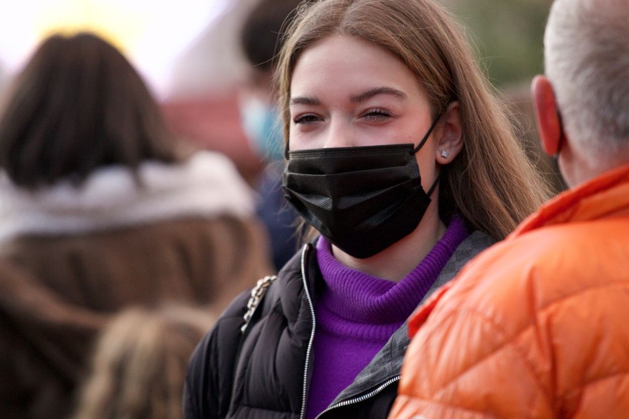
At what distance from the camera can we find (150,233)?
7244 millimetres

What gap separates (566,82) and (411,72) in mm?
1221

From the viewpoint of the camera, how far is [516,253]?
113 inches

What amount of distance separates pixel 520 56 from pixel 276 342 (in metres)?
15.3

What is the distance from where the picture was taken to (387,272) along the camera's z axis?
4.23 m

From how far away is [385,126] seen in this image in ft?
13.6

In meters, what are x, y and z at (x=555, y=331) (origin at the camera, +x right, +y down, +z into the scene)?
(0.37, 0.19, 2.64)

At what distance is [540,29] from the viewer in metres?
19.8

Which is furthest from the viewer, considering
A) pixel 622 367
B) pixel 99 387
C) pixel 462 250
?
pixel 99 387

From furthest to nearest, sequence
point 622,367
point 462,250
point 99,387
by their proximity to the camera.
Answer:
point 99,387, point 462,250, point 622,367

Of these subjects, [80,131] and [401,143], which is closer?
[401,143]

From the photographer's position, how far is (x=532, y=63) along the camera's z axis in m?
19.3

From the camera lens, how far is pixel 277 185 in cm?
743

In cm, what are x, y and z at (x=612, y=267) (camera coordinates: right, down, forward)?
(47, 9, 268)

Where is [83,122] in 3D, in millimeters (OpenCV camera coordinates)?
(-940, -354, 6977)

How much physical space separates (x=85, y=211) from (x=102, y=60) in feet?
2.25

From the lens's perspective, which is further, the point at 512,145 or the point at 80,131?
the point at 80,131

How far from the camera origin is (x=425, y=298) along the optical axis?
394 cm

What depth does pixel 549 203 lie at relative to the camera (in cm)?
297

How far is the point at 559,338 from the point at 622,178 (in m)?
0.37

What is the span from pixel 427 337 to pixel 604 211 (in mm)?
366

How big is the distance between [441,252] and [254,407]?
1.93ft
